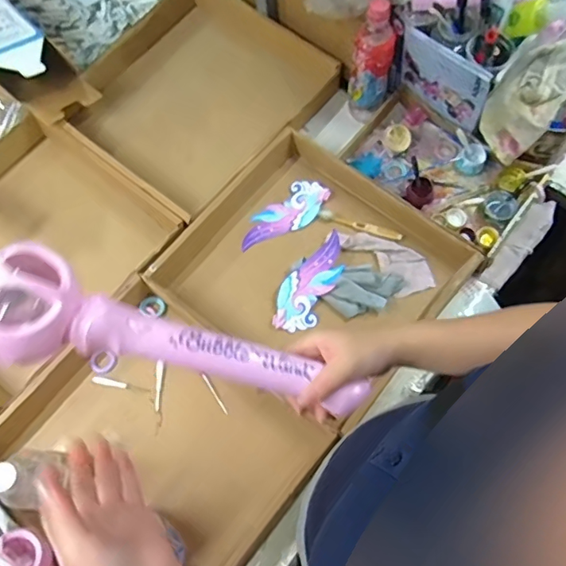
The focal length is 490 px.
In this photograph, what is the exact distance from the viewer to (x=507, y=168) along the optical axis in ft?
2.67

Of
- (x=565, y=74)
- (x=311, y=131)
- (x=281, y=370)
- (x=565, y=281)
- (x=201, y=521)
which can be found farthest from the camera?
(x=565, y=281)

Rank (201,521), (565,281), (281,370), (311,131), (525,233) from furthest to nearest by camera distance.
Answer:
(565,281) → (311,131) → (525,233) → (201,521) → (281,370)

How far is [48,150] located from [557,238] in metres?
1.05

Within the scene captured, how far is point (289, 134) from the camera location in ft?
2.75

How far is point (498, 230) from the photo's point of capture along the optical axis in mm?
787

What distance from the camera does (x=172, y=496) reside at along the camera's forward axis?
2.190 ft

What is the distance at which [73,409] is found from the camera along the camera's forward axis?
2.300 feet

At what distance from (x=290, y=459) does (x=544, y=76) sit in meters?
0.67

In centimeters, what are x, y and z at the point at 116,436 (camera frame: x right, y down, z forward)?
(-24.0, 22.4, 70.1)

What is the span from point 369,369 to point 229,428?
1.034 feet

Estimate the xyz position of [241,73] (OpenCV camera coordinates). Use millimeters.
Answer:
(-73, -368, 898)

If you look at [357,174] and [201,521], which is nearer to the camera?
[201,521]

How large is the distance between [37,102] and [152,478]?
618 mm

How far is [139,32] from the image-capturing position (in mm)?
927

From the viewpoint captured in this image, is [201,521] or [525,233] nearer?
[201,521]

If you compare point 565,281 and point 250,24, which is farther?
point 565,281

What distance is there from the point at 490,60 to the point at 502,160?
161mm

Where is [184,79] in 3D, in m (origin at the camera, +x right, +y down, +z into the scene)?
(-0.178, -0.367, 0.928)

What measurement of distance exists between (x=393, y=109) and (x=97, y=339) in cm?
70.6

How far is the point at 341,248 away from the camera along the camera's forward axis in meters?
0.79

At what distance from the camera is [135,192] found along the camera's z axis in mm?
792

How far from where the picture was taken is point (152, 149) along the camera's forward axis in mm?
868
